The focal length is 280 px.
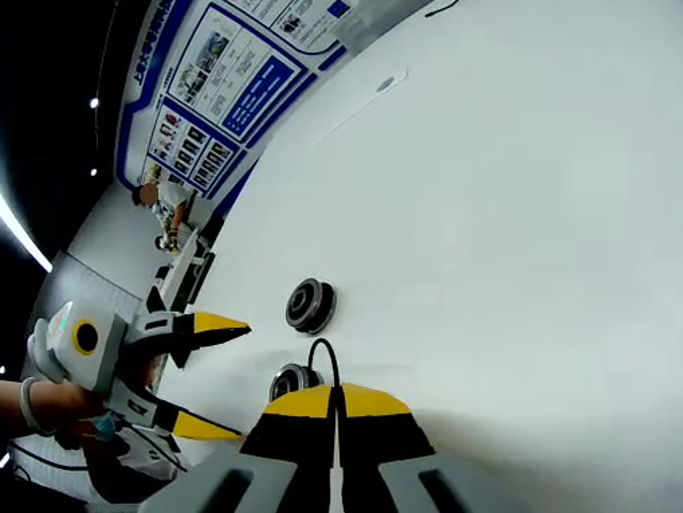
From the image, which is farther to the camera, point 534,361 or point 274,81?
point 274,81

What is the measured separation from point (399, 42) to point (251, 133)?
95.48 inches

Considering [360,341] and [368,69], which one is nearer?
[360,341]

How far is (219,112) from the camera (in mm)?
2394

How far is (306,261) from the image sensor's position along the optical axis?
0.957 feet

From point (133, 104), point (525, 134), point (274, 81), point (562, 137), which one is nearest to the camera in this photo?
point (562, 137)

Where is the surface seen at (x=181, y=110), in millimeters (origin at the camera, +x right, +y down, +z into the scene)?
(-1695, -1545, 2390)

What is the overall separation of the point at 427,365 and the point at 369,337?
0.159 ft

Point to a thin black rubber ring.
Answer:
(321,356)

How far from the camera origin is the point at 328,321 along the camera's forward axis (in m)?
0.212

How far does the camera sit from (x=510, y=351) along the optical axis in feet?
0.339

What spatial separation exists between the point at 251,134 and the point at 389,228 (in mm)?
2862

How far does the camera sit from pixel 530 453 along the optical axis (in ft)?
0.233

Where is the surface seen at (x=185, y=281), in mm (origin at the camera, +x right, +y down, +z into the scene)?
(-1237, 202, 2020)

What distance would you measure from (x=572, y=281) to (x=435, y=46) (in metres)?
0.445

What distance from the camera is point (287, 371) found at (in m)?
0.185

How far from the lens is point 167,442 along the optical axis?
0.646 meters

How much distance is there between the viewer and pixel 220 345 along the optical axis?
0.362 meters
